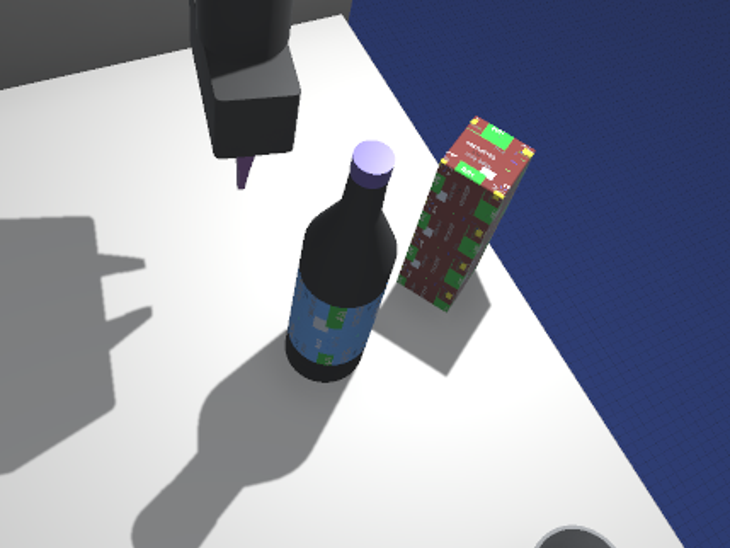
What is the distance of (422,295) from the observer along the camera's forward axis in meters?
0.898

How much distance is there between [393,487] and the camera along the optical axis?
79.8 cm

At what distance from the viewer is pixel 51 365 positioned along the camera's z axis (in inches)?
31.86

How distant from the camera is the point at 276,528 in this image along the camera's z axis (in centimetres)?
76.5

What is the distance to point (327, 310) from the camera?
0.720 m

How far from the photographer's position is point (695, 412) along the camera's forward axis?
1.855m

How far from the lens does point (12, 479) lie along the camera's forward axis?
0.755 metres

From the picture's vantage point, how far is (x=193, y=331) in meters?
0.846

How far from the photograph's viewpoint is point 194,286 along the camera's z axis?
87.0cm
